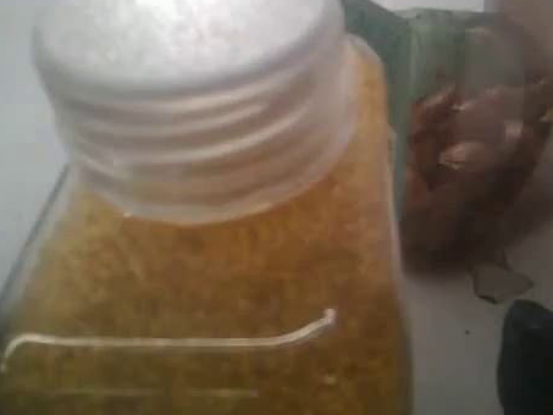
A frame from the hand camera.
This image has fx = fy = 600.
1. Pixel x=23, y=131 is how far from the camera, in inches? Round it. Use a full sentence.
Pixel x=23, y=131 appears at a camera distance of 13 in.
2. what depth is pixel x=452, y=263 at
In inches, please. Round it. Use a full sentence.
From the lens, pixel x=452, y=263 is about 9 in away.
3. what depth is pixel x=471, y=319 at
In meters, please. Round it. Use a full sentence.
The estimated depth of pixel x=471, y=319 from the camera is 0.22 m.
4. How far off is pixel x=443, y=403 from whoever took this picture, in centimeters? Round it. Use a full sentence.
The range from the camera to pixel x=443, y=403 is 20 cm.
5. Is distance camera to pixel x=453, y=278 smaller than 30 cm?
Yes
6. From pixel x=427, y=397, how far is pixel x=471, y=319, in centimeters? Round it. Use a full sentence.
Pixel x=471, y=319 lies at a distance from pixel x=427, y=397 of about 4 cm.
